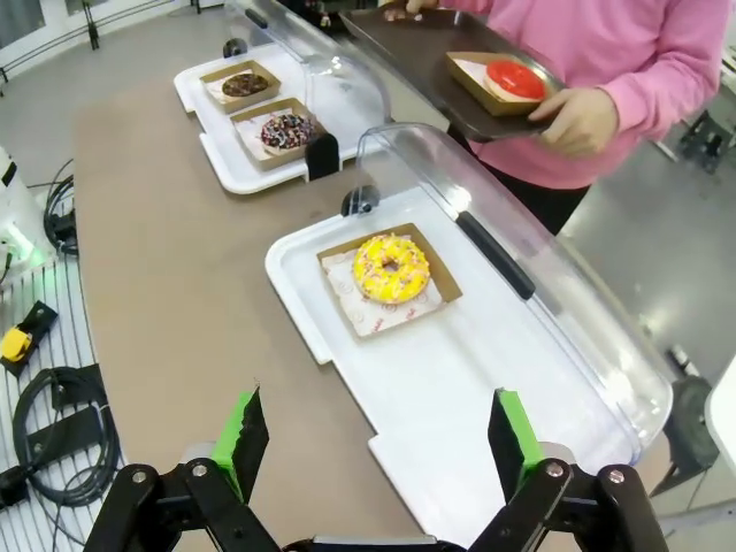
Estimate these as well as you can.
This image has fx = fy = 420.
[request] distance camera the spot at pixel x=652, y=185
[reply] 219.1 centimeters
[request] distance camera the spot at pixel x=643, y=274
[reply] 178.5 centimeters
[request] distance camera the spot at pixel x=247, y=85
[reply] 72.3 centimeters
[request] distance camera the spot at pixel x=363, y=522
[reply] 38.2 centimeters
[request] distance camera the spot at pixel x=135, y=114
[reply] 72.3 centimeters
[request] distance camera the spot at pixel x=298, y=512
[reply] 38.2 centimeters
